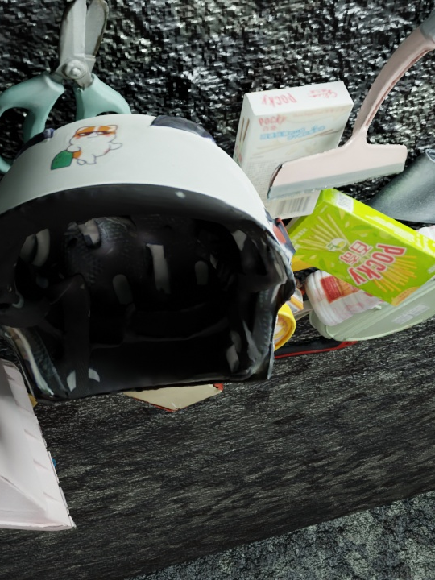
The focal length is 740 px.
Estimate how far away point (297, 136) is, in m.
0.633
